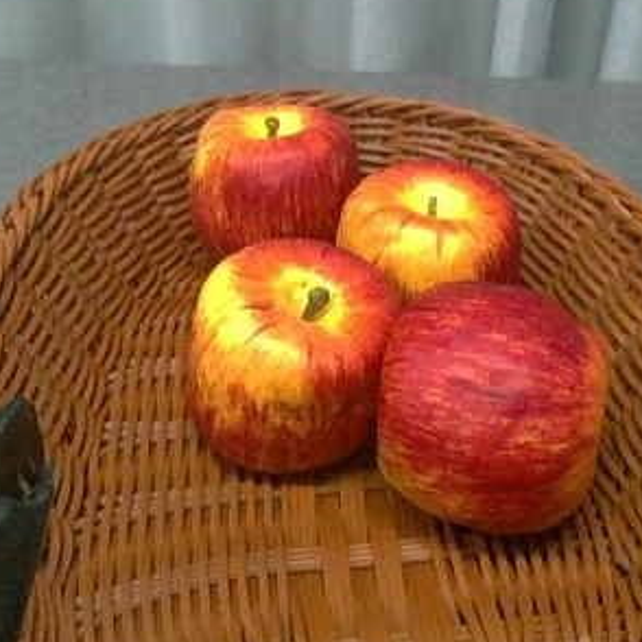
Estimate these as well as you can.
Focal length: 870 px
The real-world width of the apple at (x=496, y=376) is close to 59 millimeters.
In this image, the depth of the apple at (x=496, y=376) is roughly 225 millimeters.
